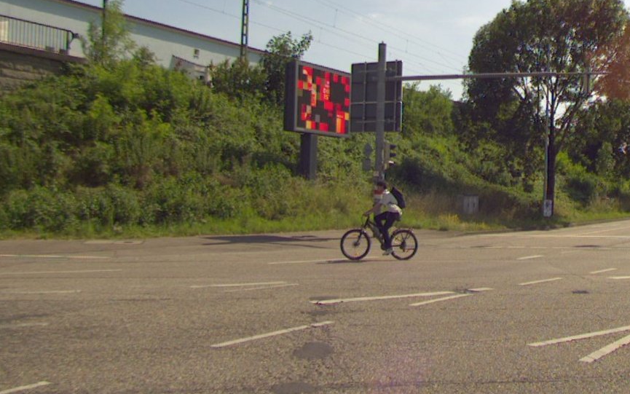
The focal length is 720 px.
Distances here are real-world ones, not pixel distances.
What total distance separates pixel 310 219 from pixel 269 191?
6.27 feet

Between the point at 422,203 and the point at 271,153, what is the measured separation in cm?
679

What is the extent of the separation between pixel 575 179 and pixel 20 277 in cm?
5236

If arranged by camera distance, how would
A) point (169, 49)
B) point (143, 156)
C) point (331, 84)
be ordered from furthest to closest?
point (169, 49)
point (331, 84)
point (143, 156)

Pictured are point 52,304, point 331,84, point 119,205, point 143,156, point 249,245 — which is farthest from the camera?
point 331,84

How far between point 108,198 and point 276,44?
17.2 m

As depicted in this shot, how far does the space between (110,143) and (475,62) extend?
2110 centimetres

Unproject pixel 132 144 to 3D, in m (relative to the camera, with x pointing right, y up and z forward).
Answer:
(-6.11, 1.77, 26.50)

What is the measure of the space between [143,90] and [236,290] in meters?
22.3

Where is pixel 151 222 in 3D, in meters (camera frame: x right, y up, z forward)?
(-4.96, -0.75, 24.02)

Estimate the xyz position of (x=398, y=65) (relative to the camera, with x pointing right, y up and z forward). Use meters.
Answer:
(2.88, 4.34, 24.66)

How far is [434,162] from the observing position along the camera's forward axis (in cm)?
4439

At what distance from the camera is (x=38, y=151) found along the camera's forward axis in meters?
25.0

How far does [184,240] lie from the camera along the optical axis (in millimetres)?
22017

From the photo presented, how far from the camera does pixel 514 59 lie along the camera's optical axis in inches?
1649

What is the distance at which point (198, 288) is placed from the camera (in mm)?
11193

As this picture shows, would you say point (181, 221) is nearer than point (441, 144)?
Yes

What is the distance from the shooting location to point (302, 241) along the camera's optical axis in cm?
2248

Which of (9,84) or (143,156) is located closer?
(143,156)

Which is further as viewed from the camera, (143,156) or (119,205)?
(143,156)

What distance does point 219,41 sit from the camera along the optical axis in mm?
72729

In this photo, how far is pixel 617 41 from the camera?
124 feet

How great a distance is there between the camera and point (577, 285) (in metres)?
10.6
